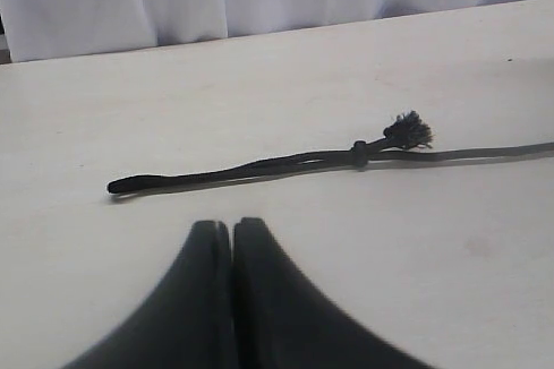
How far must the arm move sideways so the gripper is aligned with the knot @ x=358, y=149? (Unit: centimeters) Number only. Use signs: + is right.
10.6
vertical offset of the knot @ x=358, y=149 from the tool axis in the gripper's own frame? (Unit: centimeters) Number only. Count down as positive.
9.9
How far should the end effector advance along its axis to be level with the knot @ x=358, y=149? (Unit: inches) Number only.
12.7
